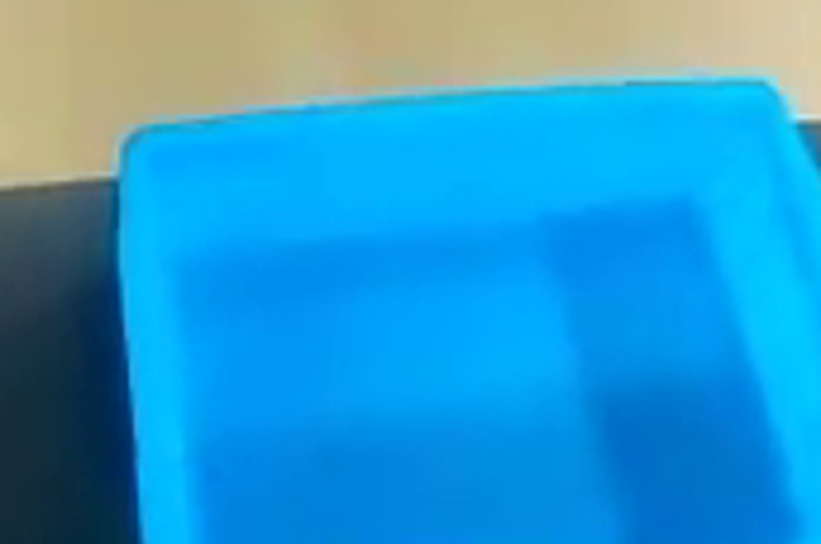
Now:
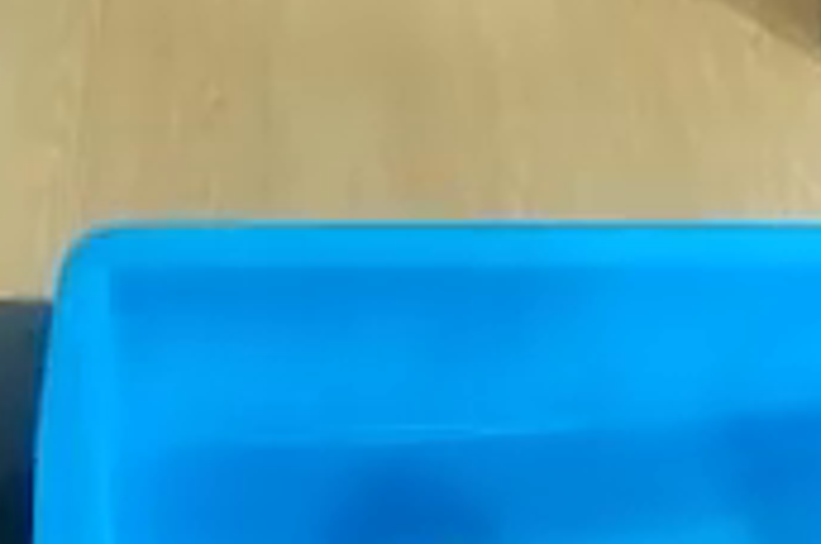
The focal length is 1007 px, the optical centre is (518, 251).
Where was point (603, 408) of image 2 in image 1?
[450, 210]
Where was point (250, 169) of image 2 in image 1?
[223, 64]
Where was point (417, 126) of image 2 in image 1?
[370, 10]
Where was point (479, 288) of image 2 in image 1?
[354, 141]
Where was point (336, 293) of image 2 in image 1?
[275, 150]
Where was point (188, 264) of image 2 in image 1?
[193, 142]
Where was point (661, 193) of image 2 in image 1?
[596, 53]
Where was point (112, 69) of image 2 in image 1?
out of view
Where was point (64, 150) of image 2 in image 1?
[54, 65]
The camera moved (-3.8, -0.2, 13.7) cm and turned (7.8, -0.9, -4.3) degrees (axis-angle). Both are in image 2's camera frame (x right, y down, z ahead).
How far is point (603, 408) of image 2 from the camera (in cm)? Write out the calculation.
Match in image 1: (450, 210)
Lens distortion: small
Without the rotation = (450, 210) rotated by (-7.8, 0.9, 4.3) degrees = (464, 343)
Shift in x = 464 - 603 = -139 px
Pixels from centre = 464 - 518 = -54 px
Depth = (focal length * move right - pixels from centre * move ahead) / shift = (1007 * (-3.8) - (-54) * 13.7) / (-139) = (-3826.6 - (-739.8)) / (-139) = -3086.8 / (-139) = 22.2 cm
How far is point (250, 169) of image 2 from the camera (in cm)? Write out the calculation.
Match in image 1: (223, 64)
Lens distortion: too large to triangulate
Depth ≈ 115.4 cm
